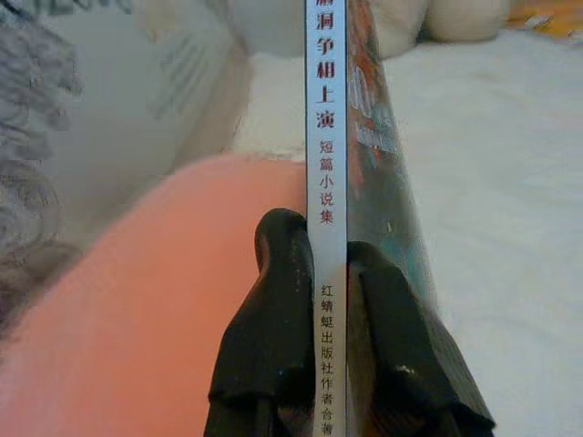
<question>Depth-wise, the point at (x=179, y=140) or the point at (x=279, y=318): which comes first?</question>
<answer>the point at (x=279, y=318)</answer>
<question>Is the point at (x=563, y=270) less than 600 mm from the camera? Yes or no?</question>
<answer>yes</answer>
<question>Distance from camera: which is greater, the point at (x=513, y=234) or the point at (x=26, y=383)?</question>
<answer>the point at (x=513, y=234)</answer>
<question>Give me the range from the camera to the point at (x=15, y=221).</question>
<answer>~250 mm</answer>
<question>Measure the straight-line distance from the point at (x=26, y=383) to the point at (x=179, y=140).</question>
<answer>~443 mm</answer>
